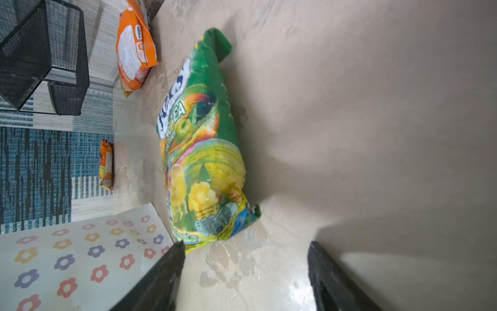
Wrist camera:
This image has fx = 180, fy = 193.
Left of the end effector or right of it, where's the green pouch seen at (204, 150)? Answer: left
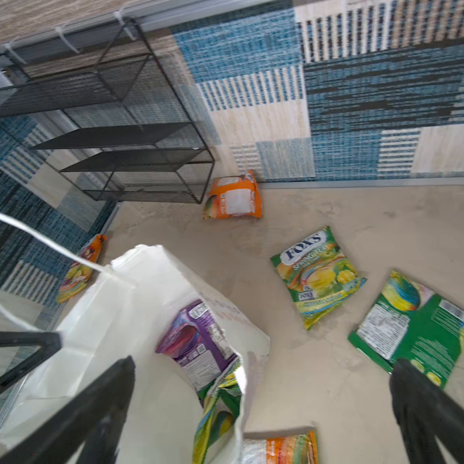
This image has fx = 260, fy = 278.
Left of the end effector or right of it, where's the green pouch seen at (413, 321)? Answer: right
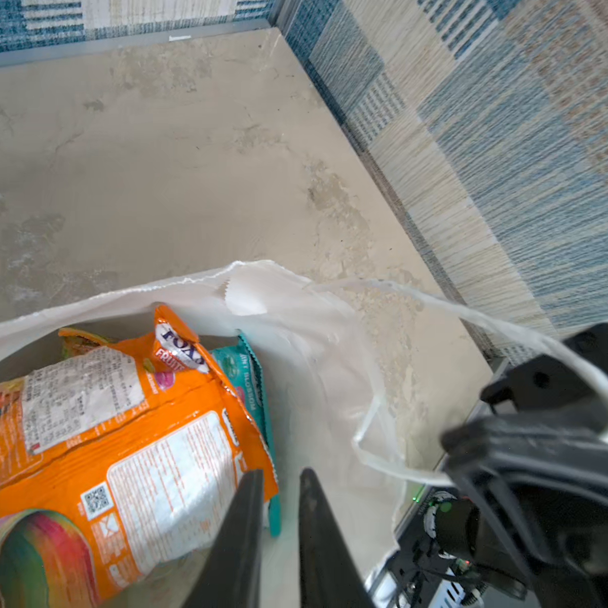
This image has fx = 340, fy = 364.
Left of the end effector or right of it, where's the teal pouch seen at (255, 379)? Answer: left
